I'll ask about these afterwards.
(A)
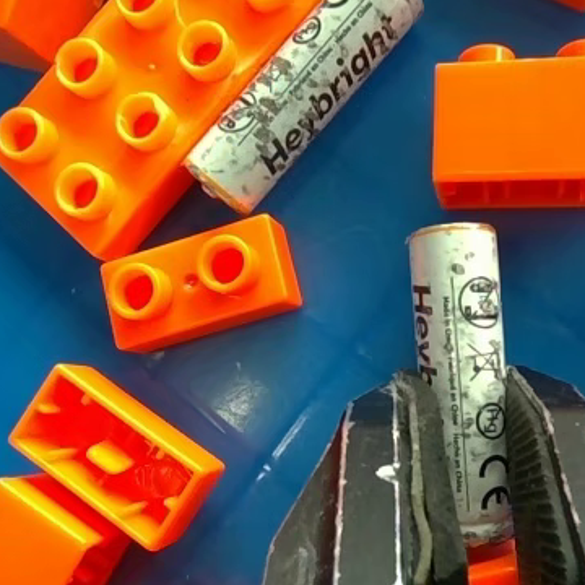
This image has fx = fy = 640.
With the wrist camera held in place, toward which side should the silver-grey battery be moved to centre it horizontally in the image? left
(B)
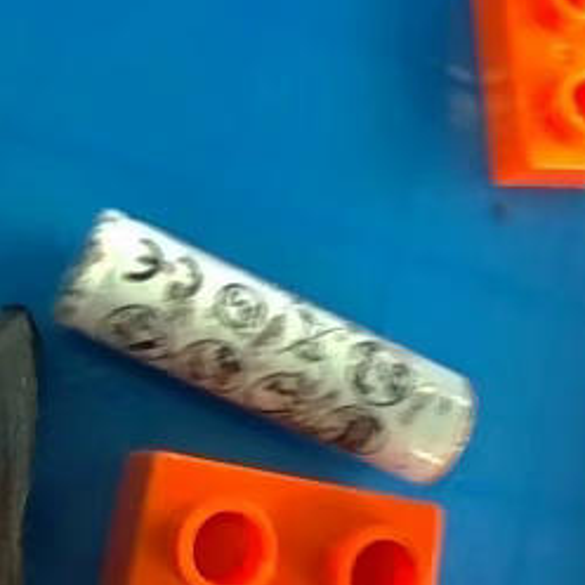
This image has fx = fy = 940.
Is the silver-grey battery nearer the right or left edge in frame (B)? left
